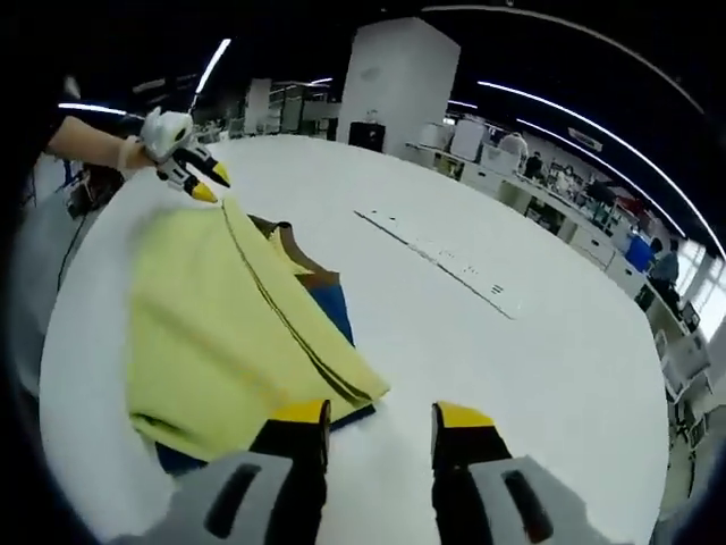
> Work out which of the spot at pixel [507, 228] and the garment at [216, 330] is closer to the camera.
garment at [216, 330]
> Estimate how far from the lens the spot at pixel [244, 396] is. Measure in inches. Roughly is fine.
5
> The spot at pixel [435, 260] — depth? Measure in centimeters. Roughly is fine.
30
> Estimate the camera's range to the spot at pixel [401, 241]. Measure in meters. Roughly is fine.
0.33
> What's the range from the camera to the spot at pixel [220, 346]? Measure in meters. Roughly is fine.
0.14
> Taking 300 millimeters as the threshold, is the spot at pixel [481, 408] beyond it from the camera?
no
